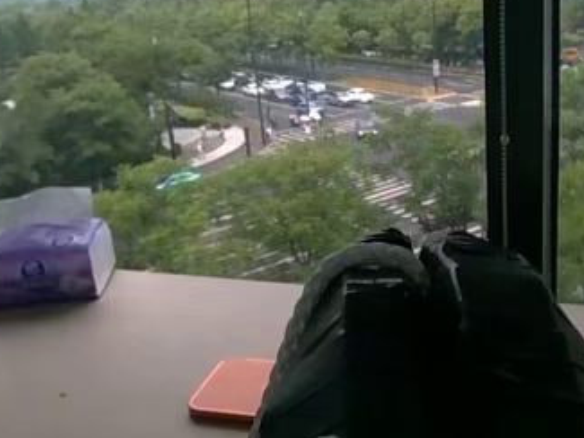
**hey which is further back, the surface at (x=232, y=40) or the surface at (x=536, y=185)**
surface at (x=232, y=40)

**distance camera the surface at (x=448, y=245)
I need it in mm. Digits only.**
89

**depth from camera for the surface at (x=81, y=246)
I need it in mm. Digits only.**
759

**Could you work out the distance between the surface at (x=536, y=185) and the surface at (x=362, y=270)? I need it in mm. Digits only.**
682

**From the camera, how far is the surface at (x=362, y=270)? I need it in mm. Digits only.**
86

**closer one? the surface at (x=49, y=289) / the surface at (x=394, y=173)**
surface at (x=49, y=289)

